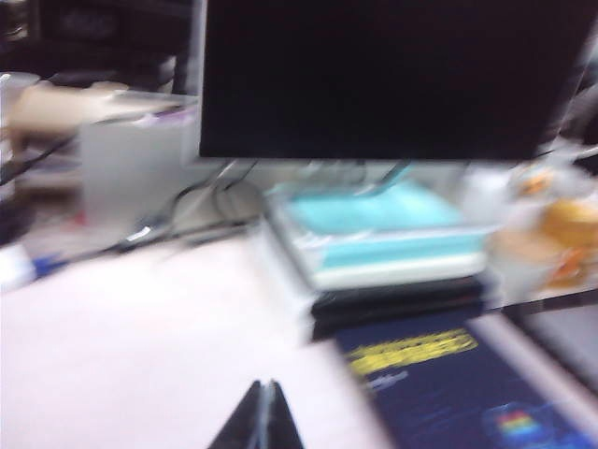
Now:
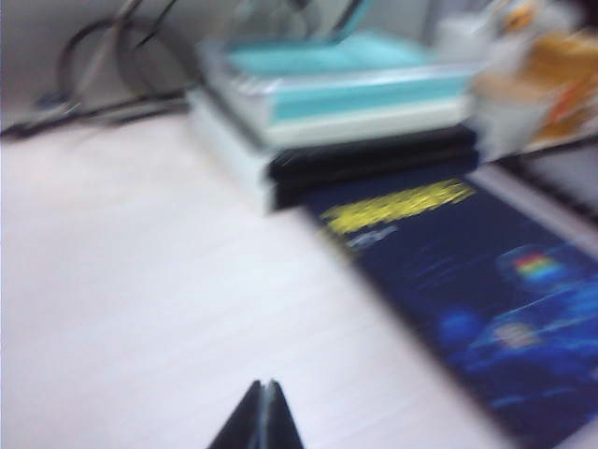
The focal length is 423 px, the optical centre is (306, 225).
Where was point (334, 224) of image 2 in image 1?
[357, 363]
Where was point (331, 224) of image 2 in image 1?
[355, 363]
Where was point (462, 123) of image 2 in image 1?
[474, 275]
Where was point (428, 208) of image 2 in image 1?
[435, 356]
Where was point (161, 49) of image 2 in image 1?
[236, 187]
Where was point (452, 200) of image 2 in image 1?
[456, 351]
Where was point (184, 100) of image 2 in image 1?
[247, 225]
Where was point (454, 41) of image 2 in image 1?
[476, 191]
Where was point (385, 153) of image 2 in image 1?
[405, 300]
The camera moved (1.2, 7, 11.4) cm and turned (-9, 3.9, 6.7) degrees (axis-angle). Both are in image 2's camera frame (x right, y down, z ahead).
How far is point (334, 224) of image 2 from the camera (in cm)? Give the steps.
Same point in image 1: (357, 363)
Lens distortion: small
Corrected for the turn = (357, 363) rotated by (9, -3.9, -6.7) degrees = (338, 287)
Shift in y = 287 - 224 = 63 px
Pixels from centre = 287 - 225 = 62 px
Depth = (focal length * move down - pixels from centre * move ahead) / shift = (423 * 7 - 62 * 11.4) / 63 = (2961 - 706.8) / 63 = 2254.2 / 63 = 35.8 cm
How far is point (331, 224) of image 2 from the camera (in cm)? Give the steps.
Same point in image 1: (355, 363)
Lens distortion: small
Corrected for the turn = (355, 363) rotated by (9, -3.9, -6.7) degrees = (336, 287)
Shift in y = 287 - 224 = 63 px
Pixels from centre = 287 - 225 = 62 px
Depth = (focal length * move down - pixels from centre * move ahead) / shift = (423 * 7 - 62 * 11.4) / 63 = (2961 - 706.8) / 63 = 2254.2 / 63 = 35.8 cm
